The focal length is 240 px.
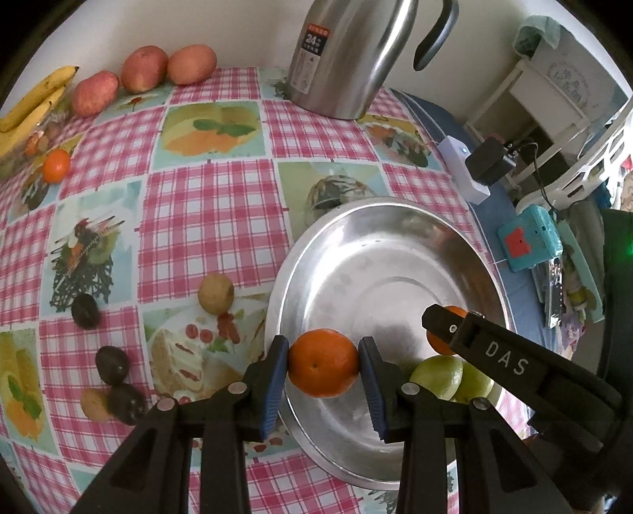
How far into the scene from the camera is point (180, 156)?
0.18m

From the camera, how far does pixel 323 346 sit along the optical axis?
0.364ft

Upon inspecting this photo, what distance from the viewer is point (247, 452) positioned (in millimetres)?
129

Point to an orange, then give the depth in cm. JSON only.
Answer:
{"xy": [323, 363], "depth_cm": 10.7}

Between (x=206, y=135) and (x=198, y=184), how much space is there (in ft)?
0.22

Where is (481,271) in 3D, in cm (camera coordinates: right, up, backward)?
(16.5, 0.7, -21.1)

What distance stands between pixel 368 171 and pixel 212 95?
8.88 inches

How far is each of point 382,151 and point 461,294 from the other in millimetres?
193

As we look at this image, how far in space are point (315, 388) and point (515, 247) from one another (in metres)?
0.34

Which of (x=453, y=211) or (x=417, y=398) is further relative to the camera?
(x=453, y=211)

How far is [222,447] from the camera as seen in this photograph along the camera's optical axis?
1.90 inches

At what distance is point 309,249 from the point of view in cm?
15.6

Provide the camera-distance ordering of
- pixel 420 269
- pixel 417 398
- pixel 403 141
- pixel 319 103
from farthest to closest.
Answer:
pixel 403 141 → pixel 319 103 → pixel 420 269 → pixel 417 398

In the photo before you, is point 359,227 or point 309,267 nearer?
point 309,267

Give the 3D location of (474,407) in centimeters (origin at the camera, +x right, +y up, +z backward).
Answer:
(5.1, -4.3, -6.0)

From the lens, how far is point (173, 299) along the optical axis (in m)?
0.15

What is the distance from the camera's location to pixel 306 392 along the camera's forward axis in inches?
4.35

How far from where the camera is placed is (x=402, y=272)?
21.2 cm
